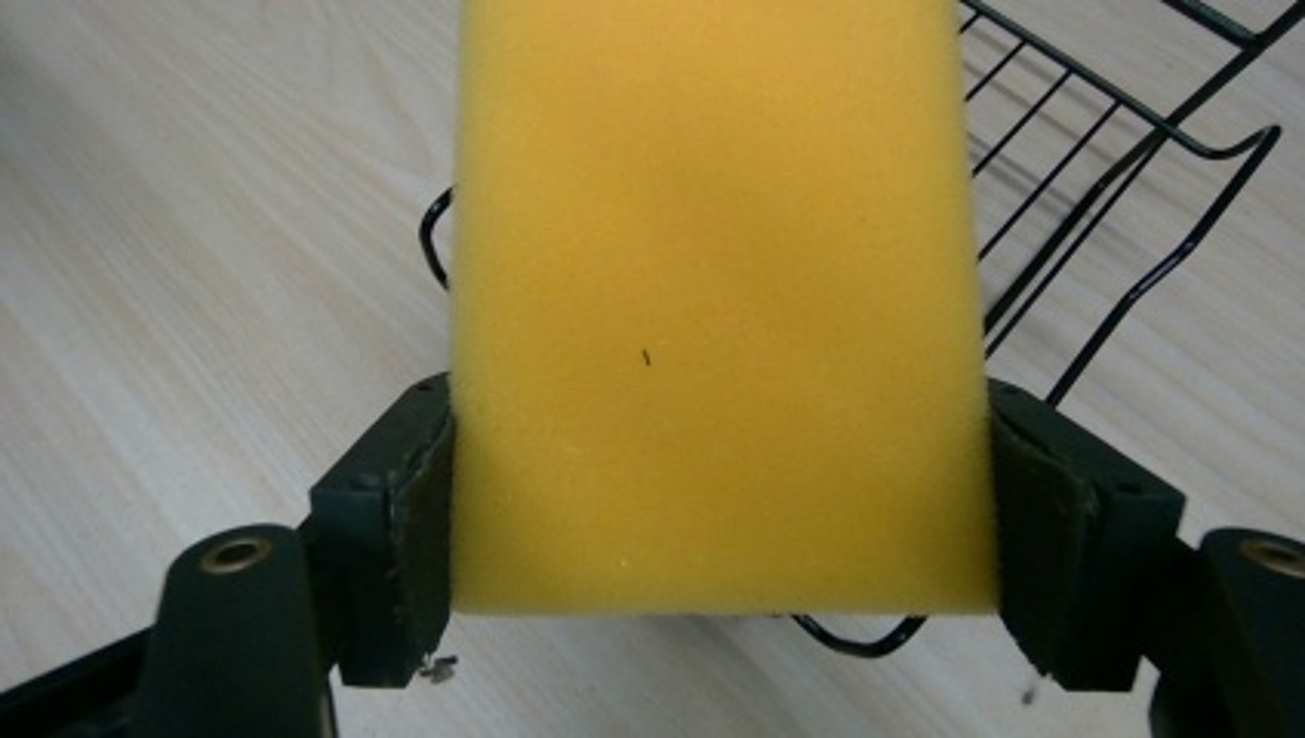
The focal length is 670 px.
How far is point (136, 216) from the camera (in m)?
0.23
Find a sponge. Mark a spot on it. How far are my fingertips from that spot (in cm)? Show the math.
Where the fingertips would meet: pixel (703, 420), depth ≈ 11.2 cm
Sponge: pixel (721, 401), depth ≈ 8.3 cm
Forward = object depth - fingertip depth = 8.3 - 11.2 = -2.9 cm
Right of the fingertips ≈ 0.0 cm
Down from the fingertips ≈ -0.4 cm
Total distance = √(forward² + right² + down²) = √((-2.9)² + 0.0² + (-0.4)²) = 2.9 cm
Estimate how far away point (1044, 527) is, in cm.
7.4
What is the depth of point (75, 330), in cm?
21.9
